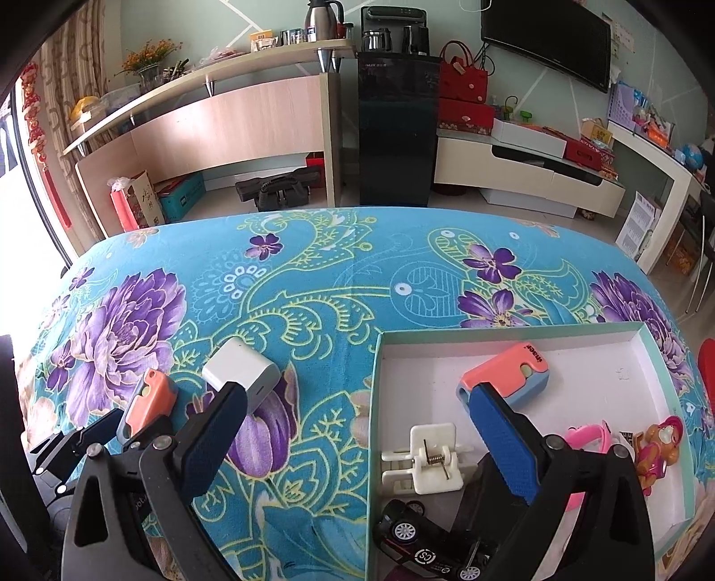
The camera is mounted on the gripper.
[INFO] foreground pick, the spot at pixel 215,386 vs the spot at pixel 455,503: the spot at pixel 455,503
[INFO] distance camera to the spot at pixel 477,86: 889 mm
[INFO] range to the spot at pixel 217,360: 175 mm
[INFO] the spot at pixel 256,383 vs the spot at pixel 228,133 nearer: the spot at pixel 256,383
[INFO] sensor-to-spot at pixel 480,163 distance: 1025 mm
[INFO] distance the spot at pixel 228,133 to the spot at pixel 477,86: 1237 mm
